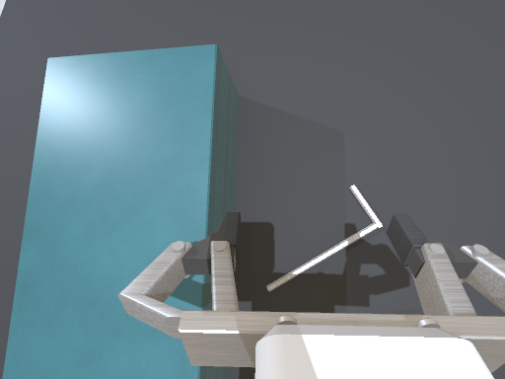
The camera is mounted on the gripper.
**Question:** After a 53 millimetres push forward along its pointing axis, is the end effector still shy of the hex key located at (x=336, y=247)? True or false?
**Answer:** false

**Question:** How far is it, along the gripper's heading, from the fingertips to the box located at (x=119, y=208)? In millimeters, please.
**Answer:** 19

**Question:** How far is the point at (x=24, y=211) from my fingertips? In millimeters, please.
**Answer:** 238

**Question:** Fingers closer to the point at (x=246, y=205) or the point at (x=248, y=67)?
**Answer:** point at (x=246, y=205)

